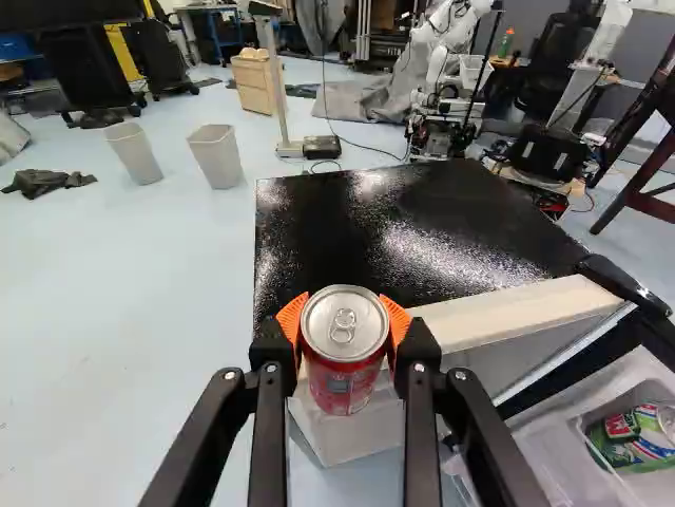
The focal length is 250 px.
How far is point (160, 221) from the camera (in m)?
1.701
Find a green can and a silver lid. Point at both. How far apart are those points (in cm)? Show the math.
Green can: pixel (622, 438), depth ≈ 28.3 cm
Silver lid: pixel (343, 319), depth ≈ 16.1 cm
Offset in the image plane ≈ 36.8 cm
Depth offset = 28.3 − 16.1 = 12.2 cm
Total distance = √(offset in the image plane² + depth offset²) = √(36.8² + 12.2²) = 38.8 cm
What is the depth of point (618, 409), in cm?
30.6
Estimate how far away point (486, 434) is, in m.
0.095
